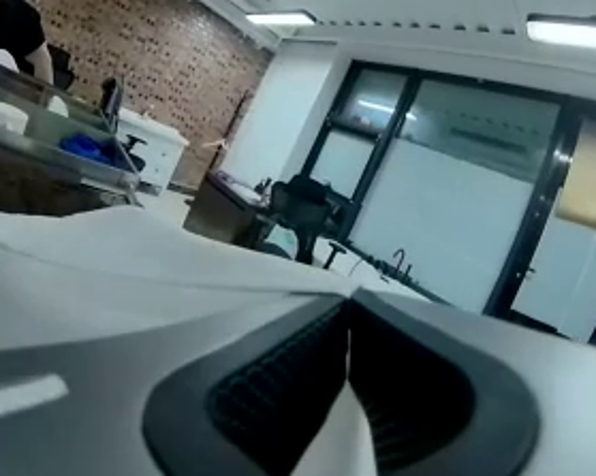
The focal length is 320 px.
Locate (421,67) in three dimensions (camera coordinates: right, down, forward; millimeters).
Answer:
(1282, -1739, 2847)

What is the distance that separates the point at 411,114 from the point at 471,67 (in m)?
0.81

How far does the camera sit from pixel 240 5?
3.30m

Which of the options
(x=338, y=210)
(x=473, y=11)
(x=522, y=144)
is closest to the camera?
(x=473, y=11)

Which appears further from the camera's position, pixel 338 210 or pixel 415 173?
pixel 338 210

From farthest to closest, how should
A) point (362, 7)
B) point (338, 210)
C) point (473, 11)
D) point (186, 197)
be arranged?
point (186, 197) → point (338, 210) → point (362, 7) → point (473, 11)

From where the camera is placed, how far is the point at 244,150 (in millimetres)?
4281

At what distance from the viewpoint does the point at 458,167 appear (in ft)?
8.68

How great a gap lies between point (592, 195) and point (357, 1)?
2.80 metres

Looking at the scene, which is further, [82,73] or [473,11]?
[82,73]

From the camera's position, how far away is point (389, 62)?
315.2cm

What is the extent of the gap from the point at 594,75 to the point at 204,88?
428.6 centimetres

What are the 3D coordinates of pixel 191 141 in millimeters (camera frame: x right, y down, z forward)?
(-1458, -1215, 4157)

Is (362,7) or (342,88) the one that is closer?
(362,7)

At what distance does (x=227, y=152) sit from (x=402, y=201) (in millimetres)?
2675

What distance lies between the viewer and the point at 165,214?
353.1 centimetres

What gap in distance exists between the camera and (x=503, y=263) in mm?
2344

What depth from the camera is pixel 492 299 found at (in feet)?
7.80

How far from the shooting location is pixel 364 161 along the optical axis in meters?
3.36

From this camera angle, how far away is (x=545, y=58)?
1.73 meters

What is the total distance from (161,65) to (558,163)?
4334mm

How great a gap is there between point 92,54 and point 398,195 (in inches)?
143.56

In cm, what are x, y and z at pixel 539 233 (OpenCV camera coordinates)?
(185.6, 7.7, 214.8)
